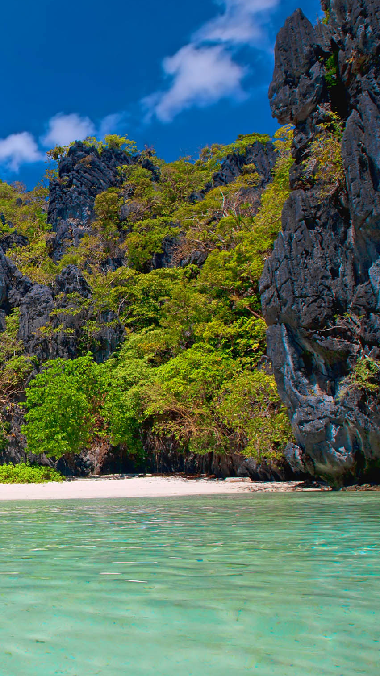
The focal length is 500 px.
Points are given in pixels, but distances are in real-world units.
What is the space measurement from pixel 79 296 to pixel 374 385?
14.8 meters

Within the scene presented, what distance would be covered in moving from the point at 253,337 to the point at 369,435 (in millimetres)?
8756

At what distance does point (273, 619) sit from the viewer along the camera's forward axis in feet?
8.08

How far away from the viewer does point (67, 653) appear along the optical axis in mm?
2061

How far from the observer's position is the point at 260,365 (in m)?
17.8

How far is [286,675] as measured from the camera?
1.85 metres

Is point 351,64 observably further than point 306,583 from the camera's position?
Yes

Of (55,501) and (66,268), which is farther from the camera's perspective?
(66,268)

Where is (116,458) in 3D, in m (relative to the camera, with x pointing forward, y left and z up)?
(20.82, 3.10, -5.09)

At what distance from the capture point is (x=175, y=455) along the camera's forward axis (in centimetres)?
2043

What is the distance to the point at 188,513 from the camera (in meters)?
7.65

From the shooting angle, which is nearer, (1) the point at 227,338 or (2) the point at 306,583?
(2) the point at 306,583

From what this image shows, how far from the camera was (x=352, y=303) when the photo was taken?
1210 cm

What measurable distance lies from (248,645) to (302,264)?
11.6m

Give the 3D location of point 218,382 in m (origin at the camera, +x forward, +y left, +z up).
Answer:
(18.58, -1.06, -1.68)

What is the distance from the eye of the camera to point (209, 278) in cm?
2160

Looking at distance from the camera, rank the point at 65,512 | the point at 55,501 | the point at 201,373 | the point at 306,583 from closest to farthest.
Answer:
the point at 306,583
the point at 65,512
the point at 55,501
the point at 201,373

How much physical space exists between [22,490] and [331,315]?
32.5 feet

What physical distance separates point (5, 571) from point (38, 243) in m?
32.8

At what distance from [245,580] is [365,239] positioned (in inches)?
405

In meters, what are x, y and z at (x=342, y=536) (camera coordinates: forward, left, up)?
(5.03, -1.53, -1.99)

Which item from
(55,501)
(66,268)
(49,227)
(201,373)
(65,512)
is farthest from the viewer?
(49,227)

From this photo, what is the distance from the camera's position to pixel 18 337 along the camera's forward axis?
21.0 m
